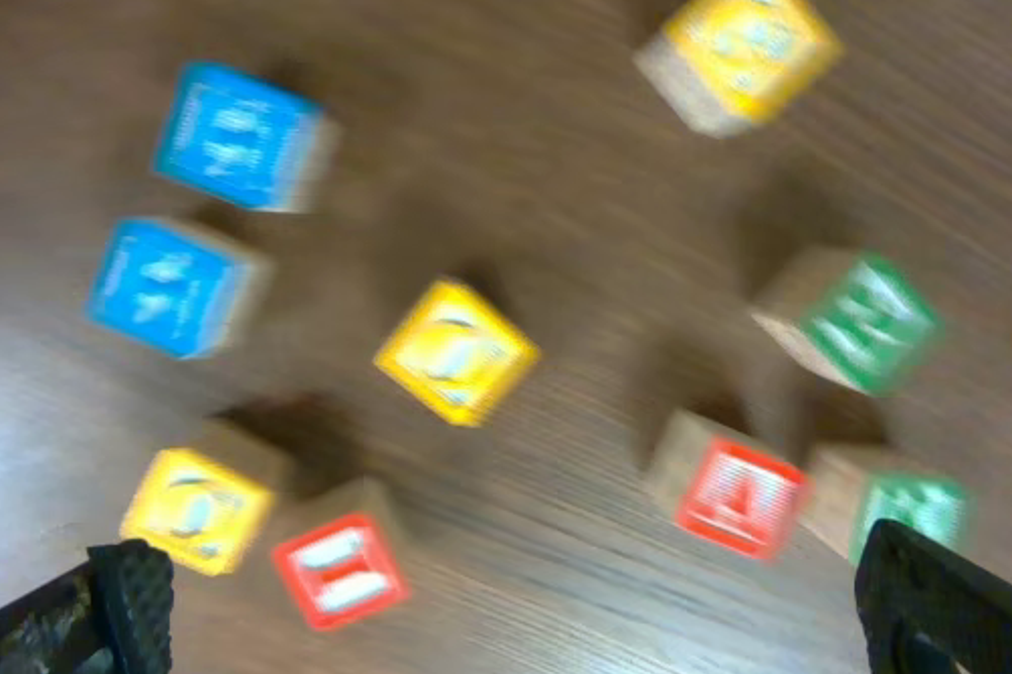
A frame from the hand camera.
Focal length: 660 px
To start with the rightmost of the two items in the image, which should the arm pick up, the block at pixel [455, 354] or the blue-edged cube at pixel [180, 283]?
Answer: the block
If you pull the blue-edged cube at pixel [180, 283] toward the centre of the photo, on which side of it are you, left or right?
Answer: right
